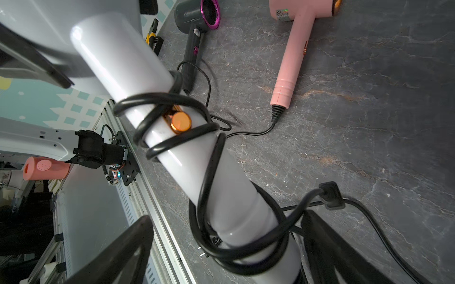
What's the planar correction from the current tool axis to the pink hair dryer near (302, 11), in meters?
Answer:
Right 0.133 meters; up 0.148 meters.
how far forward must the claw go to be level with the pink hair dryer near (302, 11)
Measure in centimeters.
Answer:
Approx. 27.6 centimeters.
